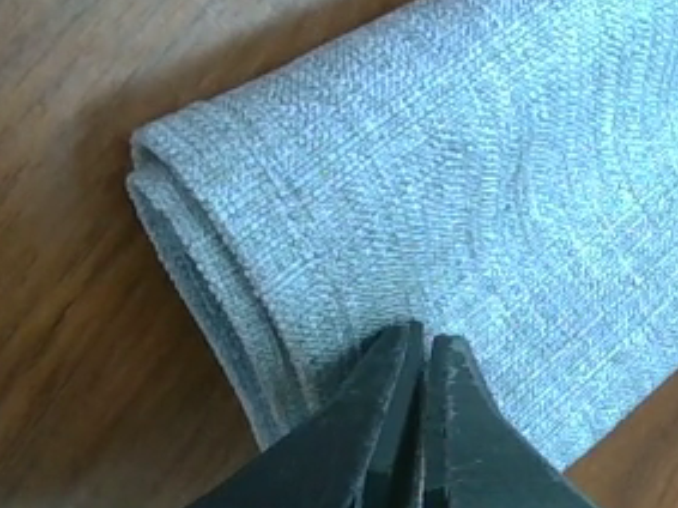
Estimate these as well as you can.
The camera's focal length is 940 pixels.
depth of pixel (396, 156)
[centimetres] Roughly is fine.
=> 14
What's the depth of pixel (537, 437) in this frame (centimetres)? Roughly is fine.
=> 16
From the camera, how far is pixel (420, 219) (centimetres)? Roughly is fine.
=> 14
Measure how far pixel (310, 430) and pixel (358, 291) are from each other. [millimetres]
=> 37
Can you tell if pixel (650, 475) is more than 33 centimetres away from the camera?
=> No.
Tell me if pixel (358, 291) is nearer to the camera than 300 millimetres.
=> Yes.
